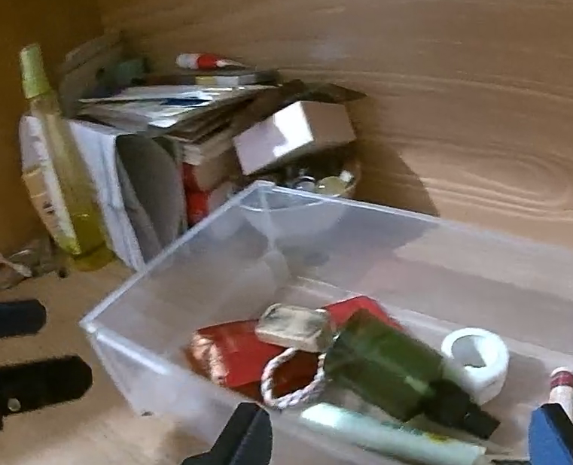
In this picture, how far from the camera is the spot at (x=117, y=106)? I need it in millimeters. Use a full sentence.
Measured from the camera, the spot at (x=117, y=106) is 393 millimeters away.

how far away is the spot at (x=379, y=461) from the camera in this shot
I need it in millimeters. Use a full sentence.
The estimated depth of the spot at (x=379, y=461) from the camera is 140 millimeters.

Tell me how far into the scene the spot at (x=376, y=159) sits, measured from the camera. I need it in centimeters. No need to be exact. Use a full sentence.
In this image, the depth of the spot at (x=376, y=159) is roughly 40 centimeters.

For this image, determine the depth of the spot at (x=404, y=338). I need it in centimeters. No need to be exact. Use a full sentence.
Seen from the camera, the spot at (x=404, y=338) lies at a depth of 22 centimeters.

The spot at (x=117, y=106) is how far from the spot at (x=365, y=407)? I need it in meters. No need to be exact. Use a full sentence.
The Euclidean distance from the spot at (x=365, y=407) to the spot at (x=117, y=106) measures 0.33 meters.

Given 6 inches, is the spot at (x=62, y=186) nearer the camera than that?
no

